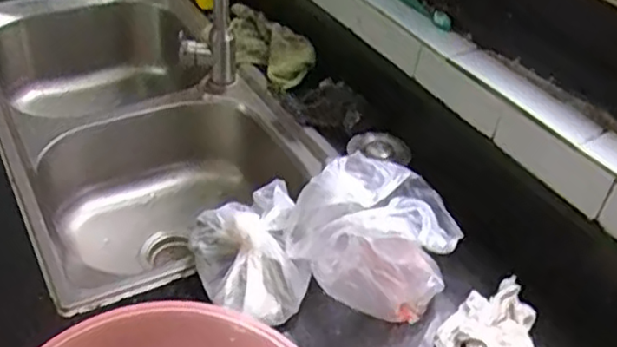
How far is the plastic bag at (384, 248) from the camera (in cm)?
70.9
